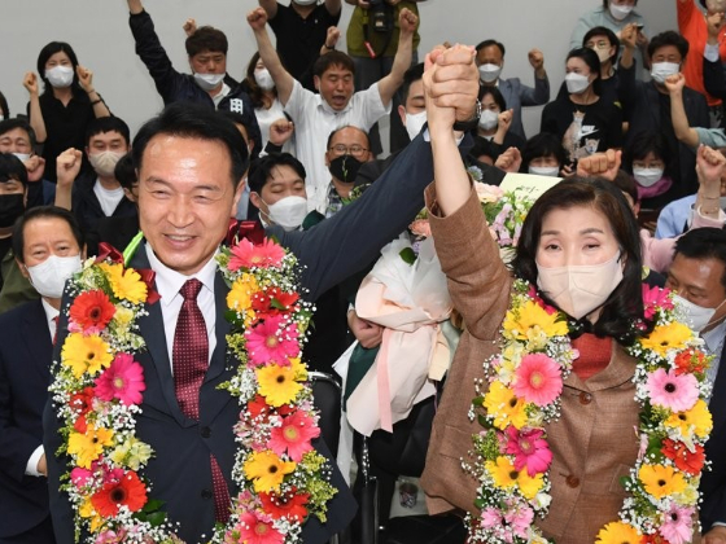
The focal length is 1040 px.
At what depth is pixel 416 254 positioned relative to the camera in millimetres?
3658

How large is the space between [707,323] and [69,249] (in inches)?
97.1

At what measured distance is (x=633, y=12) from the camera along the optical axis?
353 inches

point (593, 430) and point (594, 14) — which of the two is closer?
point (593, 430)

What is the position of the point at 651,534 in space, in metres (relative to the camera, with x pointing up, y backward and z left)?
(-0.68, -2.70, -0.75)

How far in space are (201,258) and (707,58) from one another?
6.47 m

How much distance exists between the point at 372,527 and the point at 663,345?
5.54 ft

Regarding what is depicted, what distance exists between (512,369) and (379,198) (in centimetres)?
62

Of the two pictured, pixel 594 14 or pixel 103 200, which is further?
pixel 594 14

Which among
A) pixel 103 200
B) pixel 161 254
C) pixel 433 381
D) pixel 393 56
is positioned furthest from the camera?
pixel 393 56

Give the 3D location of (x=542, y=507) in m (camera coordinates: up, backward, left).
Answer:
(-0.60, -2.66, -0.46)

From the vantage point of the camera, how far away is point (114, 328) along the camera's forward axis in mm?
2498

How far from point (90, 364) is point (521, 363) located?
109cm

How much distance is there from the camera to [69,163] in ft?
17.6

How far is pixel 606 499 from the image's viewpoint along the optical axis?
2.72 meters

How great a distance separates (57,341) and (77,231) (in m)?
1.64

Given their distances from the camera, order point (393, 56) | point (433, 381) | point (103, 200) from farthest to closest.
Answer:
point (393, 56), point (103, 200), point (433, 381)

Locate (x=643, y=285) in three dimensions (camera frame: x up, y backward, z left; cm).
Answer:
(-4, -293, -79)

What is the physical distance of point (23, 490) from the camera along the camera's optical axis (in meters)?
3.64

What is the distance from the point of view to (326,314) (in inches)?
182

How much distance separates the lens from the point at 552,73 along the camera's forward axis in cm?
964

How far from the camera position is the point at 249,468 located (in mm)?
2439

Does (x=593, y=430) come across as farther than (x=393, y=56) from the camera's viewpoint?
No
